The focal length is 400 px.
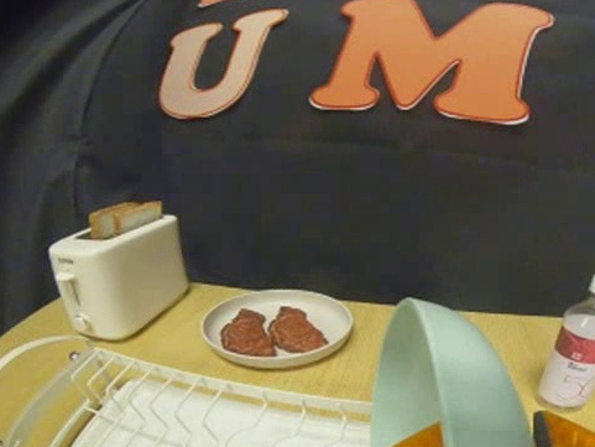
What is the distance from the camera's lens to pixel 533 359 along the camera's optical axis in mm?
416

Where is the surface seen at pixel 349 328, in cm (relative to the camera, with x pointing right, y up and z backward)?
(6.1, -14.9, -49.2)

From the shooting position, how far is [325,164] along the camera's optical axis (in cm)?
63.4

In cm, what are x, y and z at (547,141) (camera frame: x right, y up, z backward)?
(34.6, 15.0, -49.8)

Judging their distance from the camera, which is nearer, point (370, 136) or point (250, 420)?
point (250, 420)

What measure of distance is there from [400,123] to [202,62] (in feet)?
1.317

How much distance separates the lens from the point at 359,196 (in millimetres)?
625

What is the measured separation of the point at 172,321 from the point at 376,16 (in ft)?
1.944

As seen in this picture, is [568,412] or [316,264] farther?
[316,264]

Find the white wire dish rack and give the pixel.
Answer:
[171, 436]

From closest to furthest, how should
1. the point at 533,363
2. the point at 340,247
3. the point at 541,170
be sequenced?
the point at 533,363
the point at 541,170
the point at 340,247

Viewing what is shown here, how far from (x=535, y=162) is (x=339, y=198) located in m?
0.305

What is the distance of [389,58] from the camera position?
562 mm

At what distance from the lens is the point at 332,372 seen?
43.9 cm

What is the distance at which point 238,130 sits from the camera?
0.680 m

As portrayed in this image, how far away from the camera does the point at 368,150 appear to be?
605 millimetres

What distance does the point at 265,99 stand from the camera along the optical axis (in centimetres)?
65.1

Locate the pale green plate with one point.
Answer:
[454,410]

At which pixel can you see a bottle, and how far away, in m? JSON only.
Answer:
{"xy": [580, 347], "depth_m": 0.281}

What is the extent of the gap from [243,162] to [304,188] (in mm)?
126
